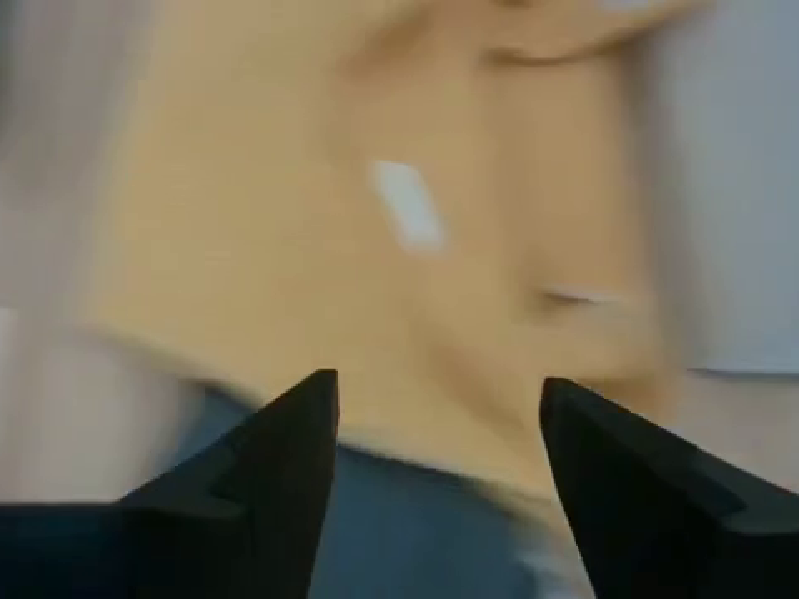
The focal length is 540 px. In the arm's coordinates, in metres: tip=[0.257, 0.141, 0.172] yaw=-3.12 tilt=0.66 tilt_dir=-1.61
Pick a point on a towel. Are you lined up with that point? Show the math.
Towel: at (360, 218)
Spot straight below the gripper: (397, 439)
Gap right in the image ≈ -0.021 m
Gap up in the image ≈ 0.125 m
Image right, in the arm's axes = (cos(yaw), sin(yaw)) = (cos(-3.12), sin(-3.12)) = (-1.000, -0.022)
Image up, in the arm's axes = (-sin(yaw), cos(yaw)) = (0.022, -1.000)
Move = gap right × image right + gap up × image up = -0.021 × (-1.000, -0.022) + 0.125 × (0.022, -1.000) = (0.024, -0.125) m
Target = tip + move = (0.257, 0.141) + (0.024, -0.125) = (0.281, 0.016) m
Length of the move = √(0.024² + (-0.125)²) = 0.127 m
Lined up (within 0.02 m)? 0.127 ≥ 0.02, so no
